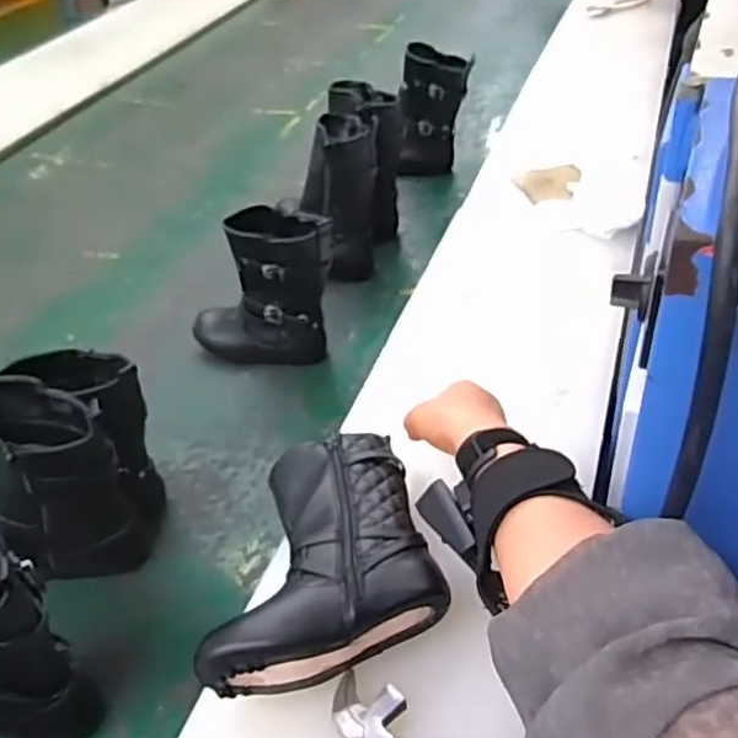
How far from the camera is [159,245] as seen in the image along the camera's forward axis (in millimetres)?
1126

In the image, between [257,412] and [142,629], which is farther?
[257,412]

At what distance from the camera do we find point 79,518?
62.1 centimetres

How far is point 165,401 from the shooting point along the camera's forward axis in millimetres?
850

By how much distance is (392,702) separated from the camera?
472 mm

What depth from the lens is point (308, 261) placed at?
764 millimetres

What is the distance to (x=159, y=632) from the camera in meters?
0.602

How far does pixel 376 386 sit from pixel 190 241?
491 mm

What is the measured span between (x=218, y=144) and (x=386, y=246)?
475mm

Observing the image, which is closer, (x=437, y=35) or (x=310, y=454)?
(x=310, y=454)

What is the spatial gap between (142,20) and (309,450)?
1.584 meters

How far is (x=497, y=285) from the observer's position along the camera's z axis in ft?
2.806

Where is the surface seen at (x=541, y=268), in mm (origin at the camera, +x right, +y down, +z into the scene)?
(208, -117, 869)

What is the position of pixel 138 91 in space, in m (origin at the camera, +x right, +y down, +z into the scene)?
(-0.454, -0.546, 1.591)

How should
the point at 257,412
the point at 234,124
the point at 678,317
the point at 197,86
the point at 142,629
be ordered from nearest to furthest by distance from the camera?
1. the point at 678,317
2. the point at 142,629
3. the point at 257,412
4. the point at 234,124
5. the point at 197,86

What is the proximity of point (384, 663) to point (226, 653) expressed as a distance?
0.110 metres

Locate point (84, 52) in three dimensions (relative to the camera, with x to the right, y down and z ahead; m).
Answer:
(-0.599, -0.666, 1.717)

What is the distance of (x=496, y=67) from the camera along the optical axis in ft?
5.565

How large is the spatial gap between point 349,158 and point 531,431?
42.7cm

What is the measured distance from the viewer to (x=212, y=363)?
89.8 centimetres

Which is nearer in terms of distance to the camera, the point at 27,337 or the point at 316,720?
the point at 316,720

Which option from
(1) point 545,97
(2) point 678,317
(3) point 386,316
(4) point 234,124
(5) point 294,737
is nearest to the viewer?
(2) point 678,317

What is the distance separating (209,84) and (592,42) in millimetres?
794
